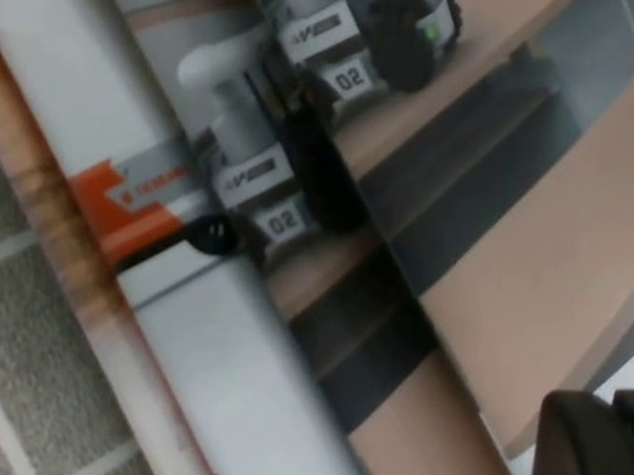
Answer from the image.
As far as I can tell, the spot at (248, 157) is 15.6 cm from the camera.
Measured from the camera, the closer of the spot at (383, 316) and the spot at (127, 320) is the spot at (127, 320).
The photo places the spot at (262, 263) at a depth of 15.6 cm.
